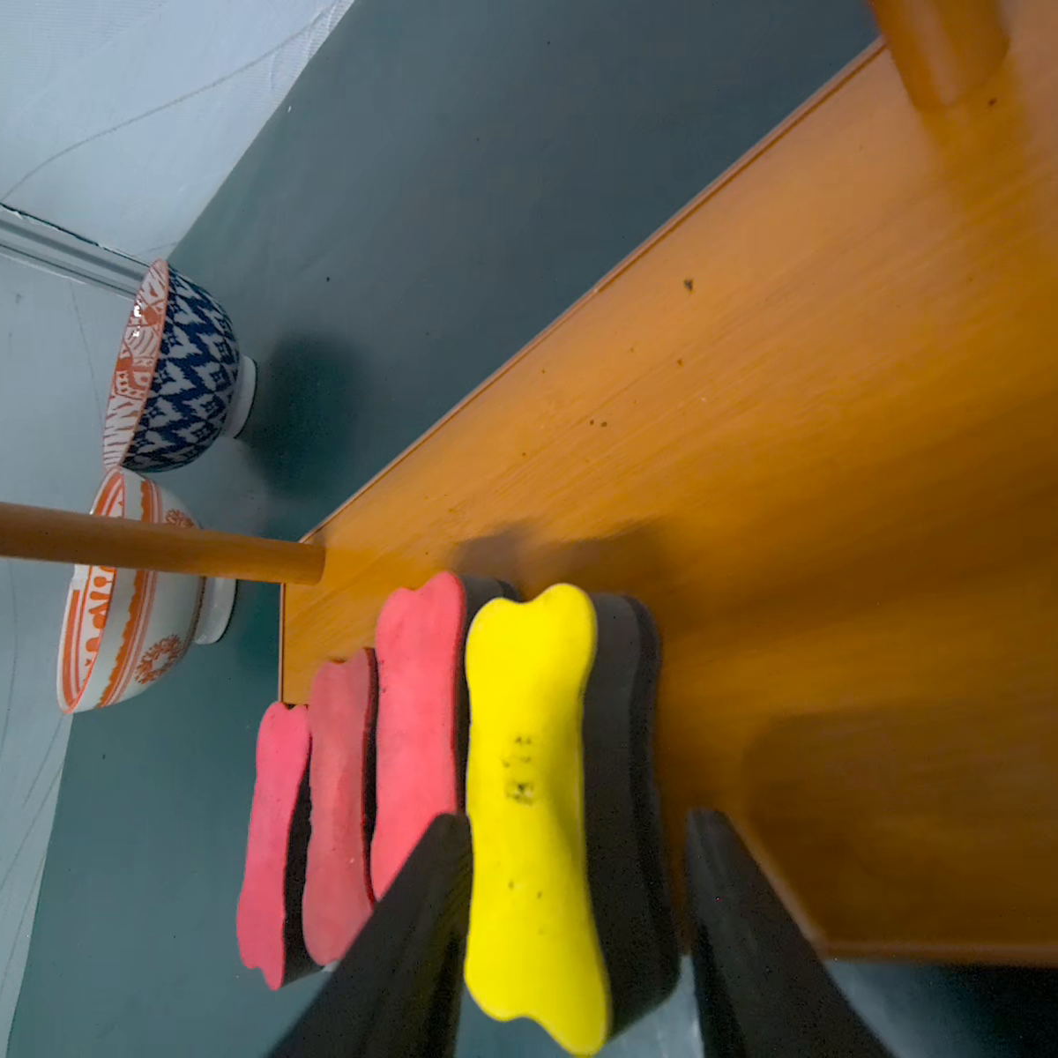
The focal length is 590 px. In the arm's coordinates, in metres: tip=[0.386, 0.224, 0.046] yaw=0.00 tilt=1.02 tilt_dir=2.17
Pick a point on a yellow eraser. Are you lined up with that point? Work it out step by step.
Yellow eraser: at (536, 779)
Going straight down, the gripper lands at: (590, 862)
Error right in the image ≈ -0.008 m
Error up in the image ≈ 0.011 m
Image right, in the arm's axes = (cos(yaw), sin(yaw)) = (cos(0.00), sin(0.00)) = (1.000, 0.000)
Image up, in the arm's axes = (-sin(yaw), cos(yaw)) = (0.000, 1.000)
Move = error right × image right + error up × image up = -0.008 × (1.000, 0.000) + 0.011 × (0.000, 1.000) = (-0.008, 0.011) m
Goal = tip + move = (0.386, 0.224) + (-0.008, 0.011) = (0.378, 0.235) m
Length of the move = √((-0.008)² + 0.011²) = 0.014 m
Lined up (within 0.02 m)? 0.014 < 0.02, so yes
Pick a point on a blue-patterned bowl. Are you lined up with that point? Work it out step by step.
Blue-patterned bowl: at (178, 366)
Going straight down, the gripper lands at: (590, 862)
Error right in the image ≈ -0.251 m
Error up in the image ≈ 0.183 m
Image right, in the arm's axes = (cos(yaw), sin(yaw)) = (cos(0.00), sin(0.00)) = (1.000, 0.000)
Image up, in the arm's axes = (-sin(yaw), cos(yaw)) = (0.000, 1.000)
Move = error right × image right + error up × image up = -0.251 × (1.000, 0.000) + 0.183 × (0.000, 1.000) = (-0.251, 0.183) m
Goal = tip + move = (0.386, 0.224) + (-0.251, 0.183) = (0.135, 0.407) m
Length of the move = √((-0.251)² + 0.183²) = 0.311 m
Lined up (within 0.02 m)? 0.311 ≥ 0.02, so no
